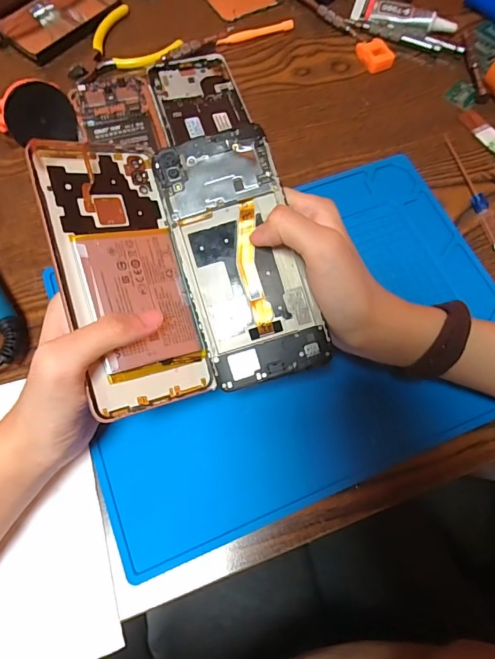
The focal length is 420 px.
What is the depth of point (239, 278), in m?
0.245
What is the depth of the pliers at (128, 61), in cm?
40.6
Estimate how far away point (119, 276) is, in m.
0.231
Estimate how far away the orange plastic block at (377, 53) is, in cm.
41.0
